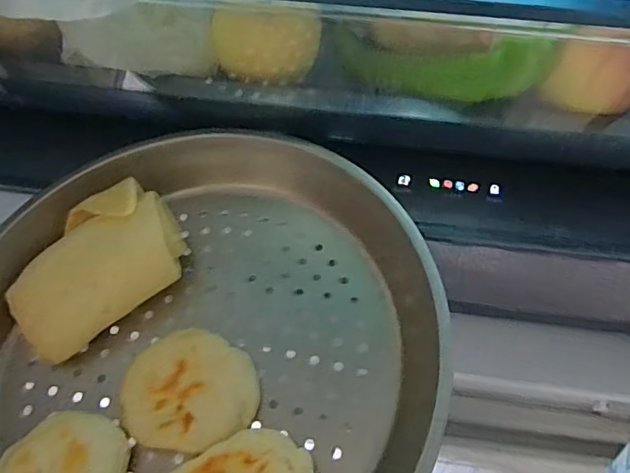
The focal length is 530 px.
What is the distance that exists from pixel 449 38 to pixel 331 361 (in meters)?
0.270

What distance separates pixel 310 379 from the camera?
35.7cm

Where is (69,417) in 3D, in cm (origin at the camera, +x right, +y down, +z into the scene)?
(-14.7, 10.8, 32.9)

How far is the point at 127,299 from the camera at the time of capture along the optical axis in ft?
1.187

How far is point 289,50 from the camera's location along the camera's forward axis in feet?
1.629

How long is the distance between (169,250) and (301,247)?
9.7 cm

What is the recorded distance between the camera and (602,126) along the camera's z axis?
0.390 metres

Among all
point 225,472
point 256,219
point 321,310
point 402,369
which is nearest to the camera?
point 225,472

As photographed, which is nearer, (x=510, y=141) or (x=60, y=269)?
(x=60, y=269)

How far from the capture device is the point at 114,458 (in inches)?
12.85

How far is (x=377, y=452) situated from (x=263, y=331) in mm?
109

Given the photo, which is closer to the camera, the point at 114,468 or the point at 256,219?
the point at 114,468

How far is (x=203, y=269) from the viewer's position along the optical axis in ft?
1.333

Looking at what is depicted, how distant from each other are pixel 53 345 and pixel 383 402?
0.224 metres

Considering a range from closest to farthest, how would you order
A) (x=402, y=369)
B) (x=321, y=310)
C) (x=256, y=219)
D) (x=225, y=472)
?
(x=225, y=472)
(x=402, y=369)
(x=321, y=310)
(x=256, y=219)

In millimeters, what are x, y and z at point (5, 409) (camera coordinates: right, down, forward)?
(-205, 114, 365)

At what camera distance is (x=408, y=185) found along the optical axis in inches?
17.35

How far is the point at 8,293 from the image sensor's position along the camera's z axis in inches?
15.02

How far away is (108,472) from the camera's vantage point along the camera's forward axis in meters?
0.325

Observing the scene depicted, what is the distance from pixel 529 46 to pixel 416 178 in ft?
0.445

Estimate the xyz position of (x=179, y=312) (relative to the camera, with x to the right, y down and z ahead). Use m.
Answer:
(-0.097, 0.054, 0.385)

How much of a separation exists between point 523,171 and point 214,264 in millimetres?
262

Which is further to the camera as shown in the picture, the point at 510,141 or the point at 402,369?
the point at 510,141
